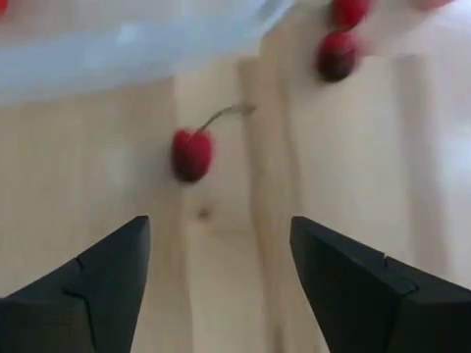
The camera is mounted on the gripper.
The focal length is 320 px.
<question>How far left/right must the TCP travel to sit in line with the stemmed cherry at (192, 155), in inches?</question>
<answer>Approximately 0.5 in to the left.</answer>
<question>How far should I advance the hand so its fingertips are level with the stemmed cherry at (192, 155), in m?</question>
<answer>About 0.039 m.</answer>
